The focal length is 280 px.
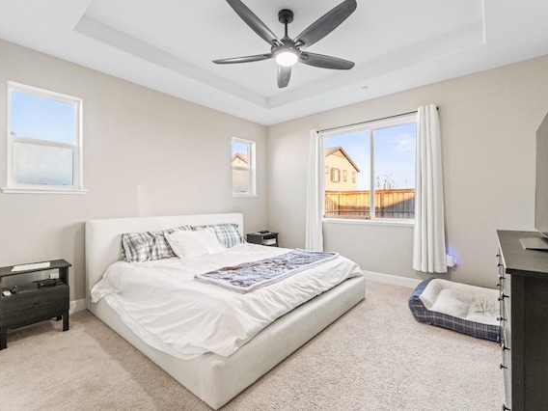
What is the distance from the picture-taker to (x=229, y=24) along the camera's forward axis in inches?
107

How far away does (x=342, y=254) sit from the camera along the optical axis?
4.48 meters

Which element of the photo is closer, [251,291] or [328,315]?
[251,291]

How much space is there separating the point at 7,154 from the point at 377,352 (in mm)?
3825

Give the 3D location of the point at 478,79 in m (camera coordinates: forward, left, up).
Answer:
(3.19, -2.43, 1.49)

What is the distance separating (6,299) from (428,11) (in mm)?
4433

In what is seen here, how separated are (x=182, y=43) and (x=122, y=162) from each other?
1581 mm

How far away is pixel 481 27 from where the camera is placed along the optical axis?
259 cm

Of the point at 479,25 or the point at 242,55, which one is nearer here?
the point at 479,25

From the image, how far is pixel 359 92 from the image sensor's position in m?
3.83

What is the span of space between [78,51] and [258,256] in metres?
2.84

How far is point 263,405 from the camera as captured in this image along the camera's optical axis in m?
1.67

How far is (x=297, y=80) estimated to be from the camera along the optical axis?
12.9 feet

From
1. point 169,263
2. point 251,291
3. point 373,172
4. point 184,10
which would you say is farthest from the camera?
point 373,172

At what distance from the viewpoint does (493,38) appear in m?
2.51

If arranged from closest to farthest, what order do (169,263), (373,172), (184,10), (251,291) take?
1. (251,291)
2. (184,10)
3. (169,263)
4. (373,172)

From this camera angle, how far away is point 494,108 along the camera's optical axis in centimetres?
310

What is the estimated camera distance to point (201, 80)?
3592 millimetres

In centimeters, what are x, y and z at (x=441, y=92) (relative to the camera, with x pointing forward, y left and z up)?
(346, -214, 145)

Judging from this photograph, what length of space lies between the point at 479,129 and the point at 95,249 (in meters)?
4.57

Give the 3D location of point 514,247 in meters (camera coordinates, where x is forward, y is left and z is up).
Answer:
(1.47, -1.33, -0.23)

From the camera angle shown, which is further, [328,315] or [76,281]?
[76,281]

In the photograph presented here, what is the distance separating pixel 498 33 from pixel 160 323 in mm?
3786
